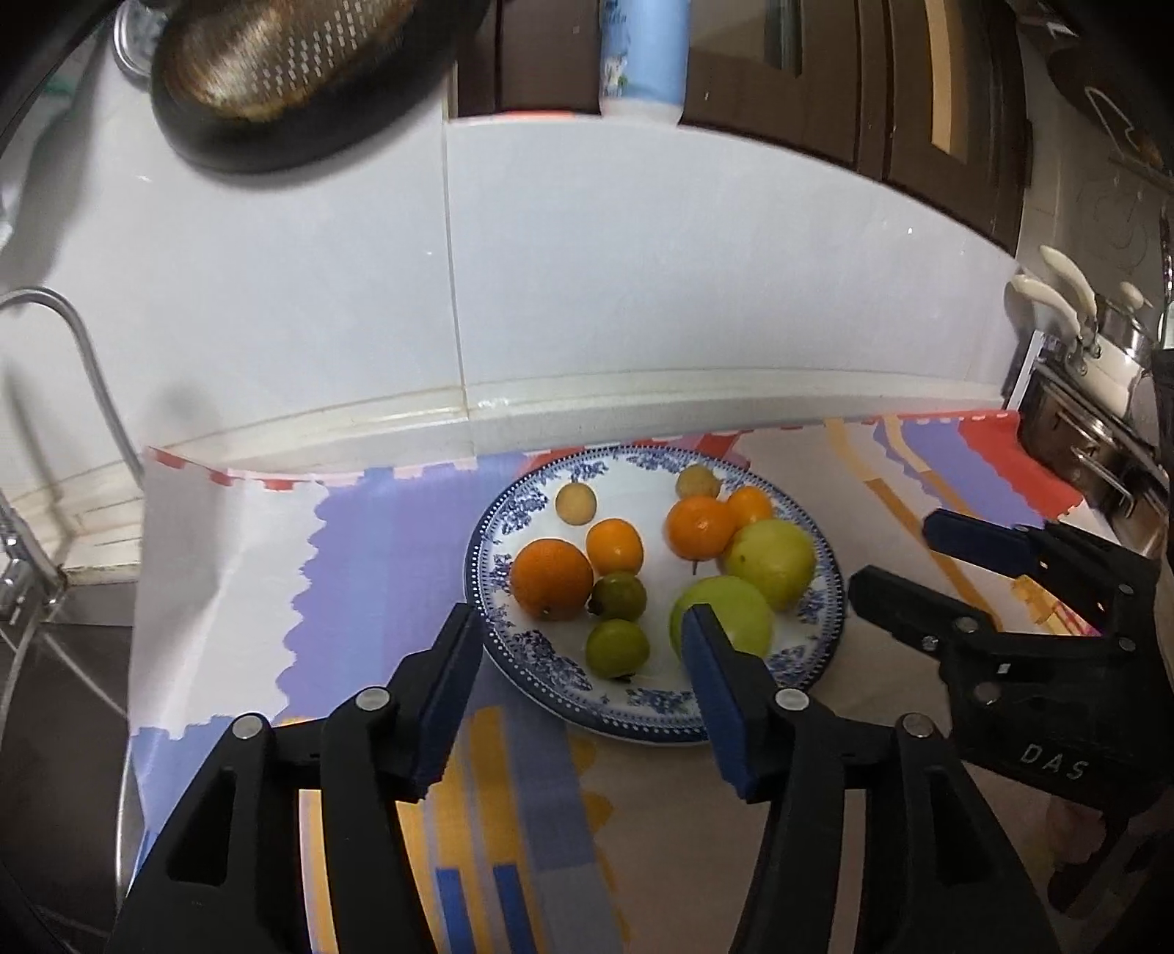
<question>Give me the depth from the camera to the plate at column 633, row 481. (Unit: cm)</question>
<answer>31.3 cm</answer>
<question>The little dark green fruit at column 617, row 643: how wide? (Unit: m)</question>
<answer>0.029 m</answer>
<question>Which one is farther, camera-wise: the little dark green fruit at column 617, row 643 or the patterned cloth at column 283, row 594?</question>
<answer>the patterned cloth</answer>
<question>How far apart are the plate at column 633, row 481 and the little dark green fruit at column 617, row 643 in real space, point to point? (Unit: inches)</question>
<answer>5.7 in</answer>
